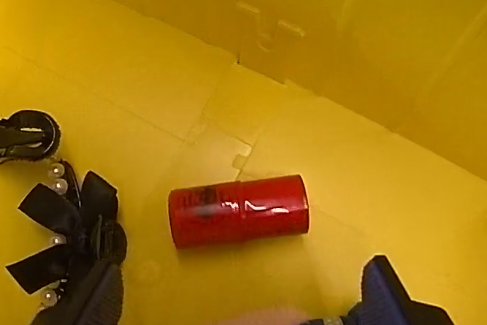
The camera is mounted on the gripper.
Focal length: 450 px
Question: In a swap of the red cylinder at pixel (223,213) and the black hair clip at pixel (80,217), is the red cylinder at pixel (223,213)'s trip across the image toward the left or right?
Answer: left

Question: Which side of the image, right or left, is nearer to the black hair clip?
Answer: left

